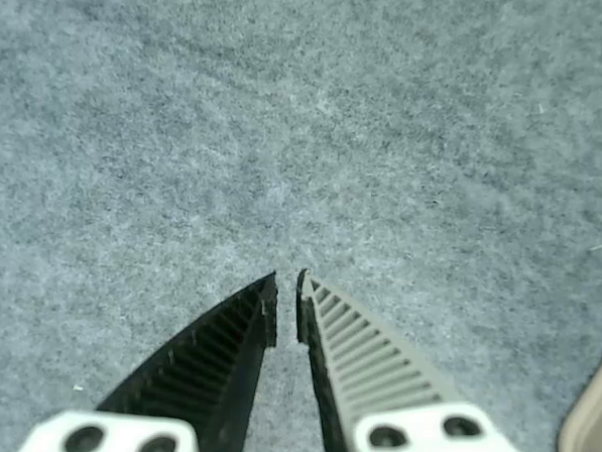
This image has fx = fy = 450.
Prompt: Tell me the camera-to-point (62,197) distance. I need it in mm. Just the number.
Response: 147

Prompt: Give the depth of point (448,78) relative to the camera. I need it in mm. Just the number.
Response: 141

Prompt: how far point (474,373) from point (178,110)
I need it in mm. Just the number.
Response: 127

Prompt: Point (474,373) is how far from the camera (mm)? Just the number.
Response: 150

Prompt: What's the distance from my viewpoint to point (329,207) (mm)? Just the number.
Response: 145

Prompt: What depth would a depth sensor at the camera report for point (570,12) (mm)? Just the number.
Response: 138

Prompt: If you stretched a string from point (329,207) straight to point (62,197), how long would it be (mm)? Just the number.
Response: 87

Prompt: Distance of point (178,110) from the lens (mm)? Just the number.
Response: 144

